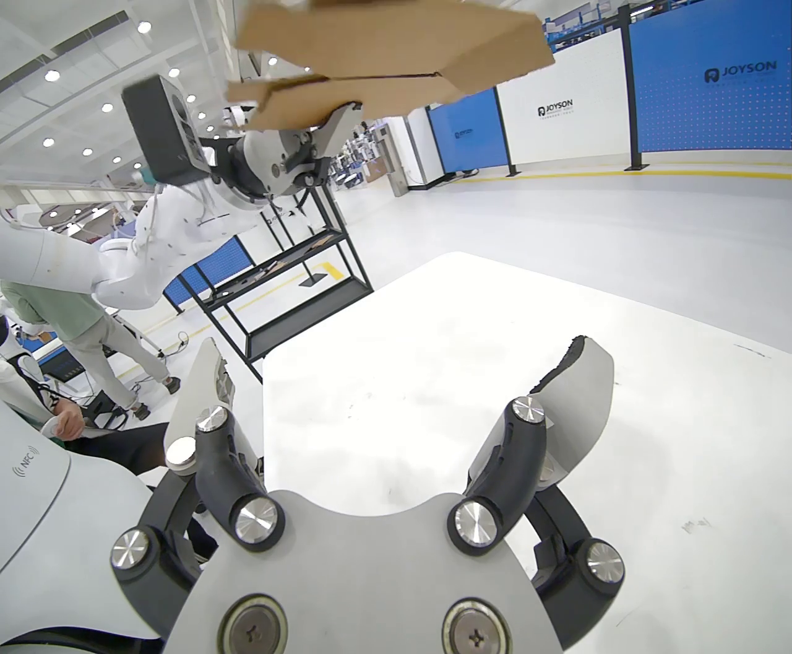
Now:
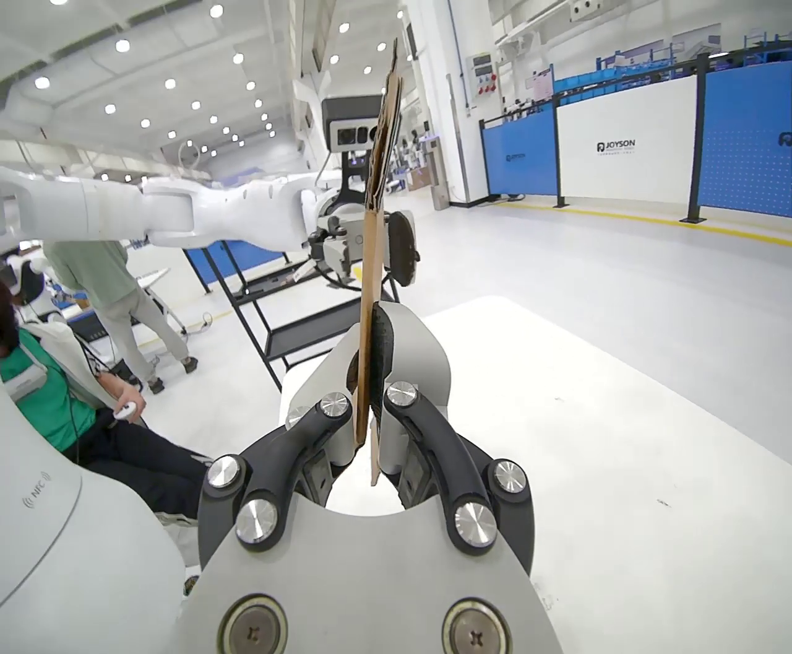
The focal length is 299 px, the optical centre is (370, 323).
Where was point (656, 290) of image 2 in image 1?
[611, 236]
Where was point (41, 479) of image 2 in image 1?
[29, 452]
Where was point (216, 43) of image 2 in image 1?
[148, 60]
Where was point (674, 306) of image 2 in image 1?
[629, 248]
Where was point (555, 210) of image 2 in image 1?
[508, 179]
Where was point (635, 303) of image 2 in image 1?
[593, 251]
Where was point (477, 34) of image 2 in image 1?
hidden
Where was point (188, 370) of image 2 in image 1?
[172, 391]
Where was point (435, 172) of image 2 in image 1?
[390, 159]
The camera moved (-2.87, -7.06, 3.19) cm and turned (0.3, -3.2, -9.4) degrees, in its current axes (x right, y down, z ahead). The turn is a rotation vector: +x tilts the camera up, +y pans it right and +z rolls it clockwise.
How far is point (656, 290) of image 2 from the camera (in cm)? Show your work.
In image 1: (611, 236)
Lens distortion: too large to triangulate
Estimated depth: about 154.5 cm
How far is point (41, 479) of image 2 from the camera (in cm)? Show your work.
In image 1: (29, 452)
Lens distortion: too large to triangulate
Estimated depth: about 26.7 cm
